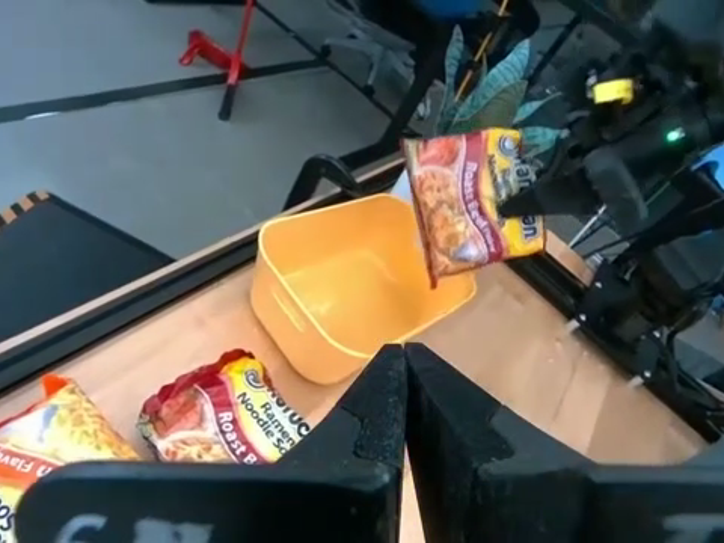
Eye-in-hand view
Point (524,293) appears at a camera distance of 0.67 meters.
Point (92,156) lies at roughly 1.76 meters from the camera.
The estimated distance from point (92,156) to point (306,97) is 1.34 meters.
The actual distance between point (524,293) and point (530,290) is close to 0.02 meters.
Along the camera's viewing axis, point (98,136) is 1.84 meters out.
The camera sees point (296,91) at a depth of 2.76 meters.
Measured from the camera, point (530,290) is 0.69 meters away.
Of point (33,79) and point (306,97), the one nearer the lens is point (33,79).
